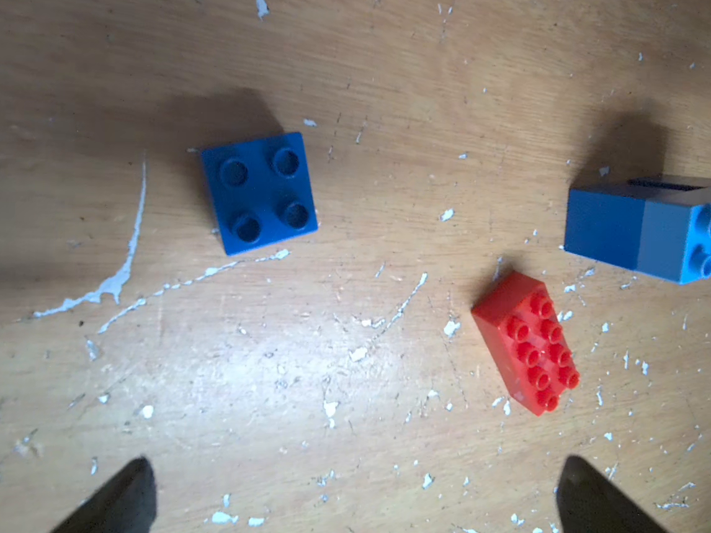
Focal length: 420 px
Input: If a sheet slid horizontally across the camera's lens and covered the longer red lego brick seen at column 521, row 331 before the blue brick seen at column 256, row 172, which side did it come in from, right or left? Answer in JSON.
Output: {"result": "right"}
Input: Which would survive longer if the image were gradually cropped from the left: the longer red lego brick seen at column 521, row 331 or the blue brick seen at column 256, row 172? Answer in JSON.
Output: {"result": "the longer red lego brick"}
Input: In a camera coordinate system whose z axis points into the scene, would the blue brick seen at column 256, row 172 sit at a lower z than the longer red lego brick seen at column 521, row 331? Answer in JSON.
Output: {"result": "yes"}
